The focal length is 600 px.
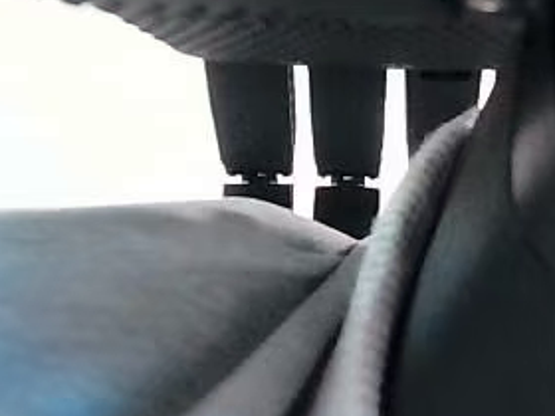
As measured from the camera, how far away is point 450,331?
0.199 feet

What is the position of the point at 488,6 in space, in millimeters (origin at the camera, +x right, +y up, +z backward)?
(19, 18, -54)

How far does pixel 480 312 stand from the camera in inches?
2.25

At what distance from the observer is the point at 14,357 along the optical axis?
3.61 inches

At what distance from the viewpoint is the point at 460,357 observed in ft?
0.20

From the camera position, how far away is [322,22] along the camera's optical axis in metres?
0.07

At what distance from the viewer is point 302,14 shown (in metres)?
0.07

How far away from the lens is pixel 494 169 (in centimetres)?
5.3

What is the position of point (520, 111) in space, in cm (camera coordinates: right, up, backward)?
(2.1, 0.8, -5.0)

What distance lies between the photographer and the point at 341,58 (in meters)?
0.08

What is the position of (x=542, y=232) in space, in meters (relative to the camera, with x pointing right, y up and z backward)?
(0.023, -0.002, -0.049)

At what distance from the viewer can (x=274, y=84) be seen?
127 mm
